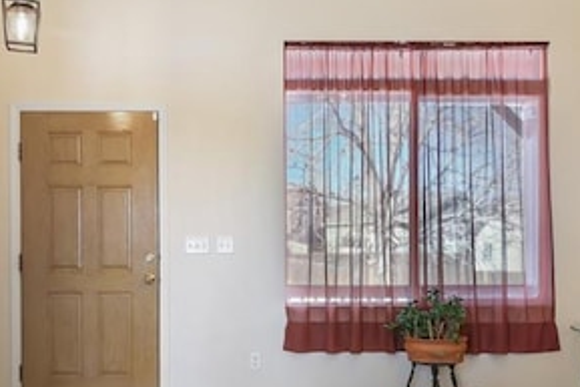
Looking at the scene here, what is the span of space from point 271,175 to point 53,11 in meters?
1.87

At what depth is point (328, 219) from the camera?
3.71 m

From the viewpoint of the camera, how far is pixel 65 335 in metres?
3.61

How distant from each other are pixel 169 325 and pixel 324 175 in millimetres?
1460

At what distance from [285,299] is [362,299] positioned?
1.68ft

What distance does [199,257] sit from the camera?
3738 mm

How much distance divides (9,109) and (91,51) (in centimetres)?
69

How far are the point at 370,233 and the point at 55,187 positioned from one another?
7.10 ft

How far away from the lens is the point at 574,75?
405 centimetres

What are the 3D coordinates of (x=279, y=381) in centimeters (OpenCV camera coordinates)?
(-8, 130, 370)

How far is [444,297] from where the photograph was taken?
3720mm

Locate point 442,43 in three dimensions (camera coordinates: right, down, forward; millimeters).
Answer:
(994, -981, 3877)

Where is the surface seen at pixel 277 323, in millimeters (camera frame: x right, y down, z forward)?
(-95, 906, 3737)

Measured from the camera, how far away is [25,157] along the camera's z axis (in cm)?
371

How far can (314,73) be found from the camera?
3.81 m

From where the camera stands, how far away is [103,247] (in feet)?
12.1

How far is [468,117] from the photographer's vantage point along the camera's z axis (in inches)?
151

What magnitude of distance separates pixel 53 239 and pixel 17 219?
11.0 inches
